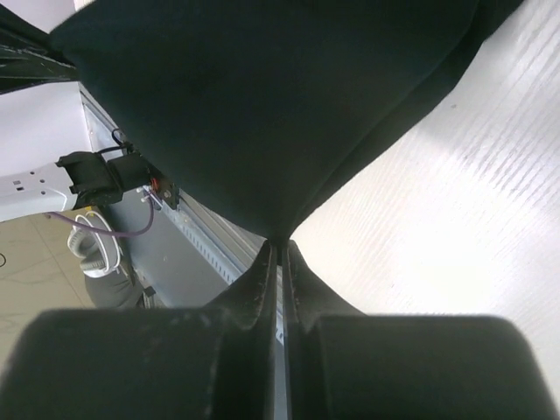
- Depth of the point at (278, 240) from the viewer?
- 6.0 in
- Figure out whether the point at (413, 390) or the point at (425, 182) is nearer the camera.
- the point at (413, 390)
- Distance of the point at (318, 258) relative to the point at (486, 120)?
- 9.0 in
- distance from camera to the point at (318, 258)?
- 15.6 in
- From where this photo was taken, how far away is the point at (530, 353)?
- 1.2 in
